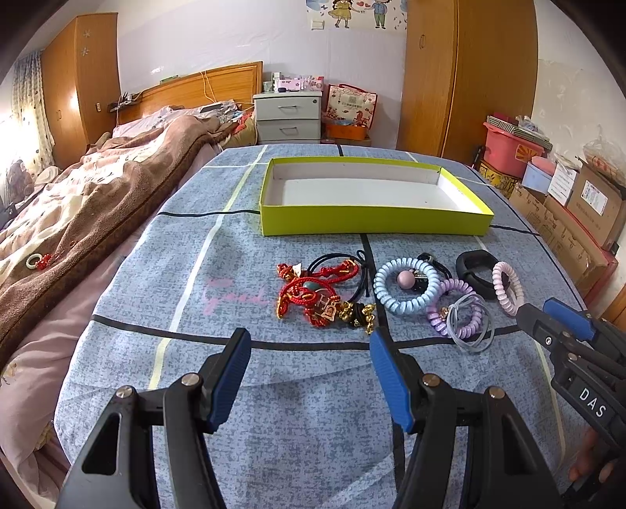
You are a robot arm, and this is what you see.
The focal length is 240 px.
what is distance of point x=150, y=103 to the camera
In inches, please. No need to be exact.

52 in

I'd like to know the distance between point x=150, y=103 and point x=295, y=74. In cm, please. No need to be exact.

124 cm

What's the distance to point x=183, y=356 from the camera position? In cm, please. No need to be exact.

14 cm

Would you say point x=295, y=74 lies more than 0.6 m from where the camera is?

Yes

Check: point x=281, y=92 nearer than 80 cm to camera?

No

